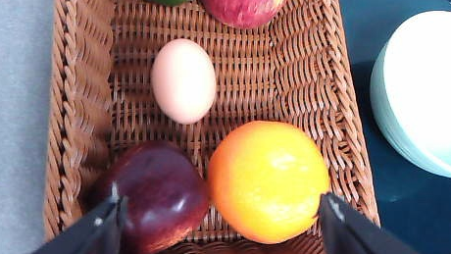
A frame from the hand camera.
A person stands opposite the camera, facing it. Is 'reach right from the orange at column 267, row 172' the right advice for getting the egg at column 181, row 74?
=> yes
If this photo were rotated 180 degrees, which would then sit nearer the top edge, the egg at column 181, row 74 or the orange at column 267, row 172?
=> the orange
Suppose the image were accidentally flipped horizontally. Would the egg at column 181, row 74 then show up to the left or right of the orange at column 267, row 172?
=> right
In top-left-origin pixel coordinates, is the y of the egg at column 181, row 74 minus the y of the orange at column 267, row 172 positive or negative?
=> negative
